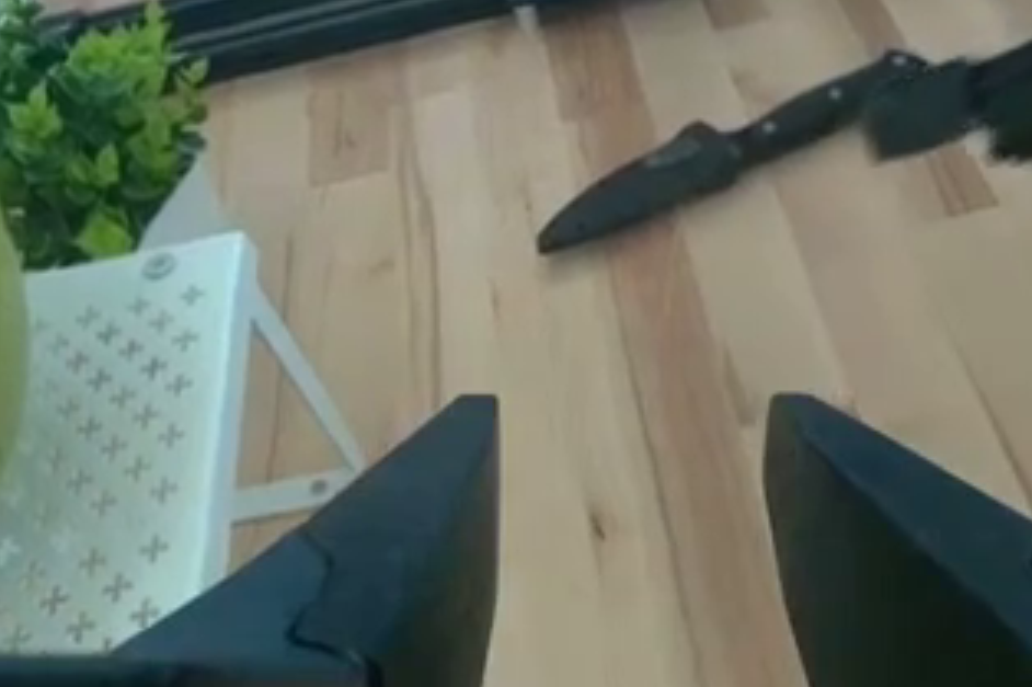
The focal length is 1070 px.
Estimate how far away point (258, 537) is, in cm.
41.0
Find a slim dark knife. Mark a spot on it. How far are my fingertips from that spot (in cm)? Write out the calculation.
Where the fingertips would meet: pixel (650, 442), depth ≈ 11.0 cm
Slim dark knife: pixel (695, 165), depth ≈ 47.5 cm
Ahead = object depth - fingertip depth = 47.5 - 11.0 = 36.5 cm
Right of the fingertips ≈ 5.4 cm
Down from the fingertips ≈ -5.9 cm
Straight-line distance = √(ahead² + right² + down²) = √(36.5² + 5.4² + (-5.9)²) = 37.4 cm
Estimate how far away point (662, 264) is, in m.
0.461
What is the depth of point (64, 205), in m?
0.402
